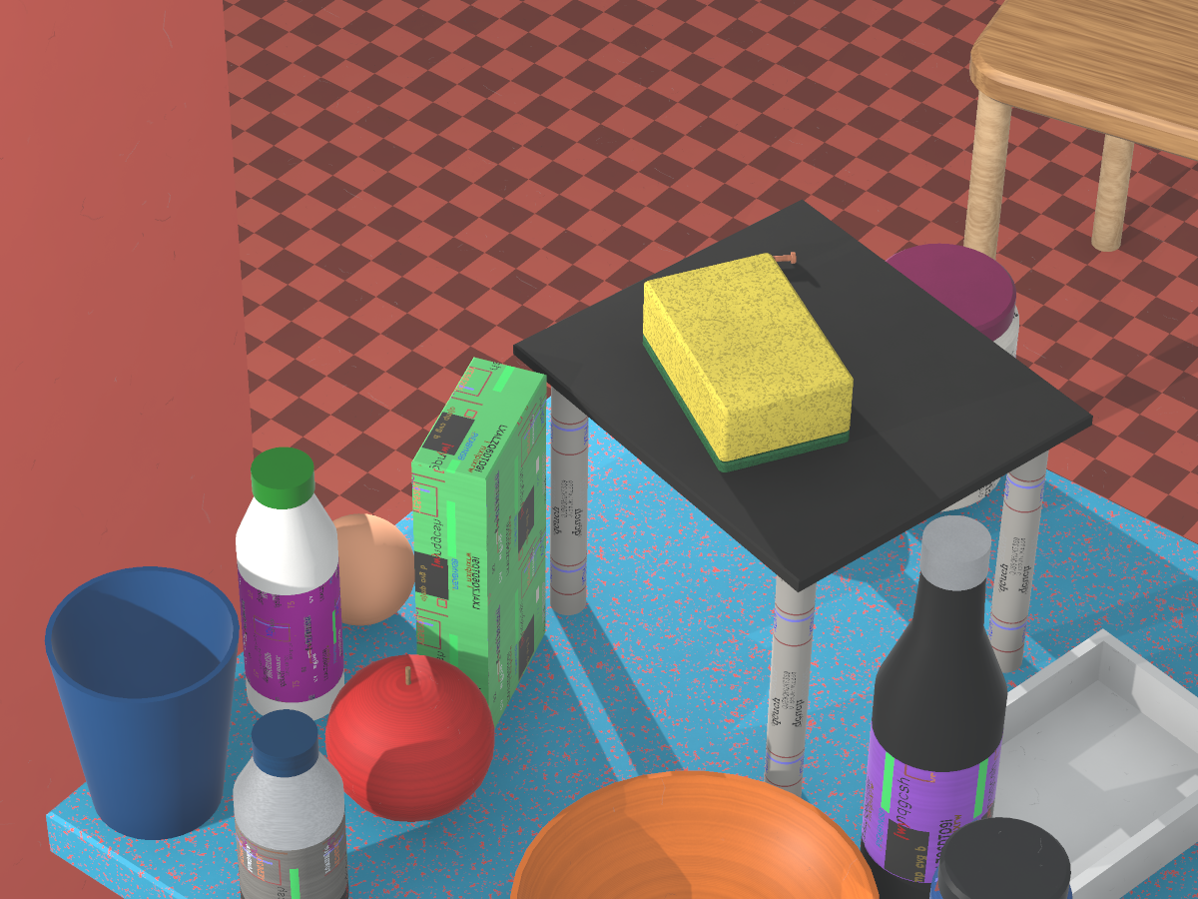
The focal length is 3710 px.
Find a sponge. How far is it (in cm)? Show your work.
Location: (747, 362)
Edges: (678, 403), (814, 321)
Apparent size = √((814 - 678)² + (403 - 321)²) = 159 px
Real size ≈ 7.5 cm
Depth = focal length · real size / apparent size = 3710 · 7.5 / 159 = 175.0 cm
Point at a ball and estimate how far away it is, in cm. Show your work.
Location: (372, 568)
Edges: (371, 514), (380, 621)
Apparent size = √((380 - 371)² + (621 - 514)²) = 107 px
Real size ≈ 5.4 cm
Depth = focal length · real size / apparent size = 3710 · 5.4 / 107 = 187.2 cm
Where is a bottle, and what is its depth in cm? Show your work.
Location: (290, 814)
Edges: (233, 808), (344, 802)
Apparent size = √((344 - 233)² + (808 - 802)²) = 111 px
Real size ≈ 5.0 cm
Depth = focal length · real size / apparent size = 3710 · 5.0 / 111 = 167.1 cm
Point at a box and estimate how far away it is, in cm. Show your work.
Location: (483, 528)
Edges: (478, 359), (478, 687)
Apparent size = 687 - 359 = 328 px
Real size ≈ 16.3 cm
Depth = focal length · real size / apparent size = 3710 · 16.3 / 328 = 184.4 cm
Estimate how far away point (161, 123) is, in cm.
224.8
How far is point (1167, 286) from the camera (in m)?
3.507
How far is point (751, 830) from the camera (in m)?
1.761
